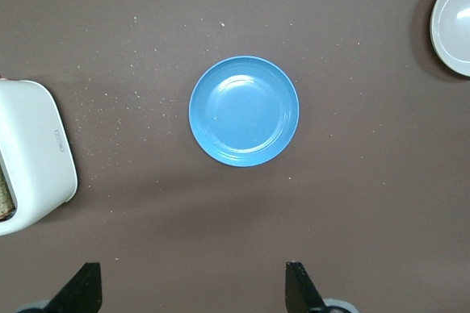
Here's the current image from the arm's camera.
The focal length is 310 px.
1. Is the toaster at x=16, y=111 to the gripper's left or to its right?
Left.
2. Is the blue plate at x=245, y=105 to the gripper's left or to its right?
Right.
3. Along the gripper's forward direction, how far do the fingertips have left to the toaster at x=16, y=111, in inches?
11.3 inches.
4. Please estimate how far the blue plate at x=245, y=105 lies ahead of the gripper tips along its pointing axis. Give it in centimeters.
42.1 centimeters.
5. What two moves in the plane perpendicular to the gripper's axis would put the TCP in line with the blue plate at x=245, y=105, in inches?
2.6 inches to the right, then 4.3 inches up.
